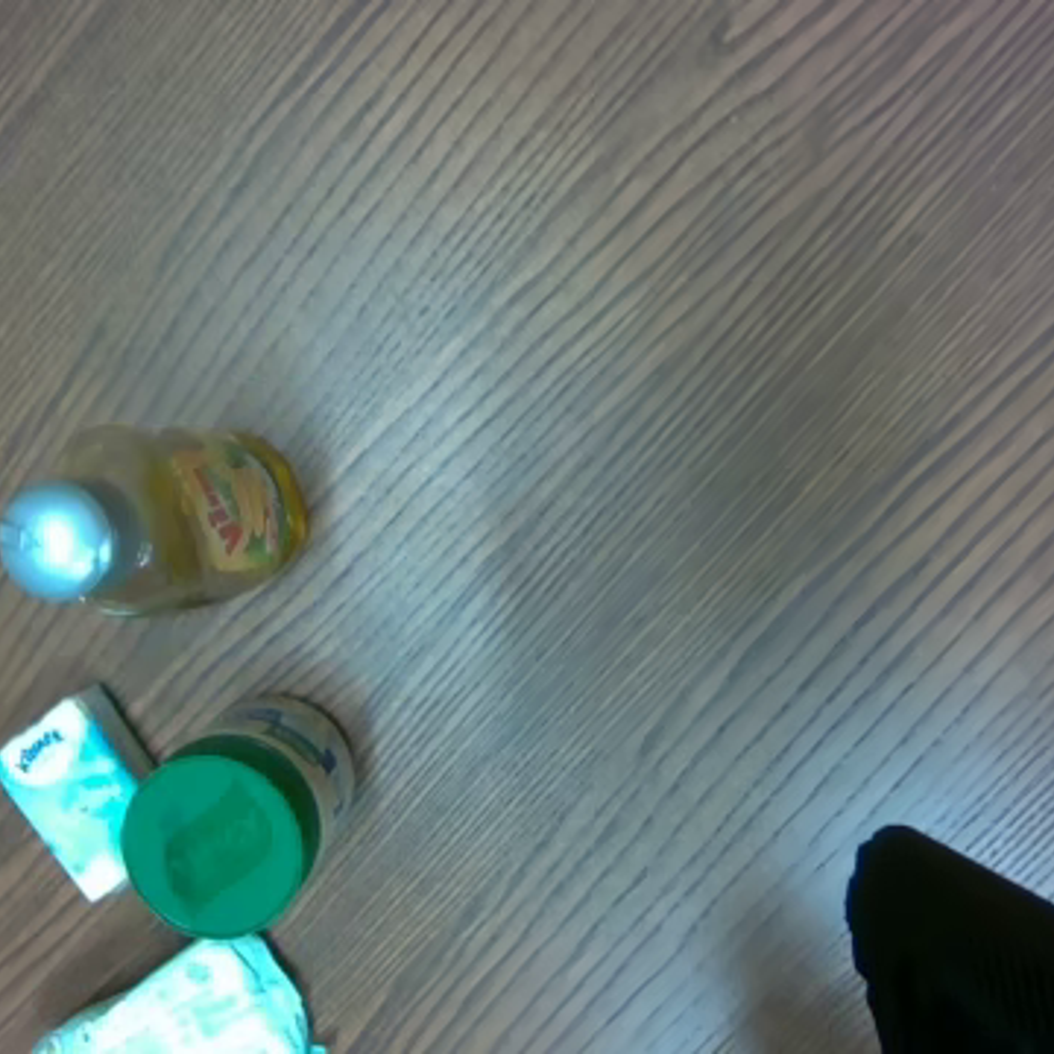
The real width of the jar lid at <215, 853> is roughly 6.4 centimeters.
The distance from the camera to the jar lid at <215, 853> comes out to 32.5 centimeters.
